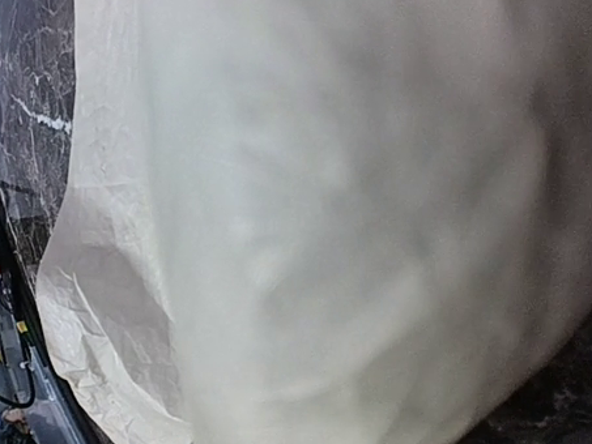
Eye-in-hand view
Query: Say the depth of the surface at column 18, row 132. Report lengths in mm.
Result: 306 mm.
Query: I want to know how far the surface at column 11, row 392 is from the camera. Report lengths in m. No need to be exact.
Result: Roughly 0.65 m.
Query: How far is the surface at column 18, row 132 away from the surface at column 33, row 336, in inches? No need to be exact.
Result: They're about 9 in apart.
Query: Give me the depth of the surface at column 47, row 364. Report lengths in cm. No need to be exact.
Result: It's 36 cm away.
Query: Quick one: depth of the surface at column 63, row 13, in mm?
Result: 190 mm.
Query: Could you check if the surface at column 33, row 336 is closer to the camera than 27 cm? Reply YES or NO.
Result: NO
